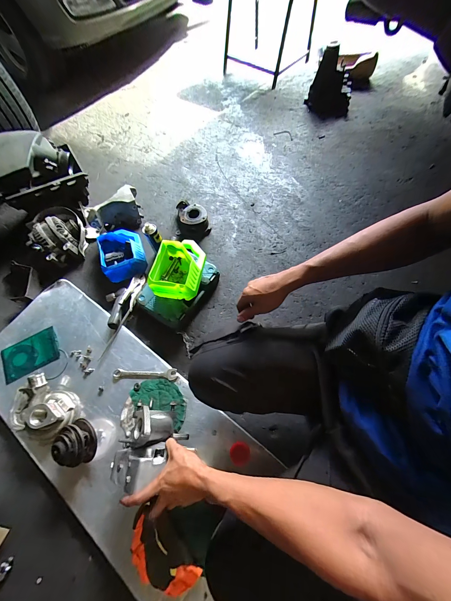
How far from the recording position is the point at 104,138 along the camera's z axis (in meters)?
1.327

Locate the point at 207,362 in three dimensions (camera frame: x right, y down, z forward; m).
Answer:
(-0.041, 0.139, 0.547)

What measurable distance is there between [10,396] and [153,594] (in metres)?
0.651

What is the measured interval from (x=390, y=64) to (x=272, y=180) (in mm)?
1237

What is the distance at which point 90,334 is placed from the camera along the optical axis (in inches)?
32.40

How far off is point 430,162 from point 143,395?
4.976 feet

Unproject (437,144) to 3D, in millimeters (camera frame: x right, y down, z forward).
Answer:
(1003, -737, 1147)

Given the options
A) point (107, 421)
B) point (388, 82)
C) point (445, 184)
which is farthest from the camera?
point (388, 82)

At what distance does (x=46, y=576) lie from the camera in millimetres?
590

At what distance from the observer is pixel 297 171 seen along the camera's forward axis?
1.128m

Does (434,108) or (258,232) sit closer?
(258,232)

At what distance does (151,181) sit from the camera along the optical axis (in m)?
1.171

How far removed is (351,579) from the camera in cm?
24.8

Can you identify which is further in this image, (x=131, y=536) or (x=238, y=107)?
(x=238, y=107)

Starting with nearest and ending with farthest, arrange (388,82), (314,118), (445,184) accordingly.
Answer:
(445,184), (314,118), (388,82)

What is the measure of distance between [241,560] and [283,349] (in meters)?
0.370

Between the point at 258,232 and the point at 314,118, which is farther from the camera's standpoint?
the point at 314,118

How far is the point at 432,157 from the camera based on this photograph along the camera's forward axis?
1110mm

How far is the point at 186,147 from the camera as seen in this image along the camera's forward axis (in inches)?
48.93

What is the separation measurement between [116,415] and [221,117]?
151.0 centimetres

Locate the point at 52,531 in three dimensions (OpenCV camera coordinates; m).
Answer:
(-0.451, 0.602, 0.632)

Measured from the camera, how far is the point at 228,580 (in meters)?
0.404

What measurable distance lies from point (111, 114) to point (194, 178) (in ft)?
2.467
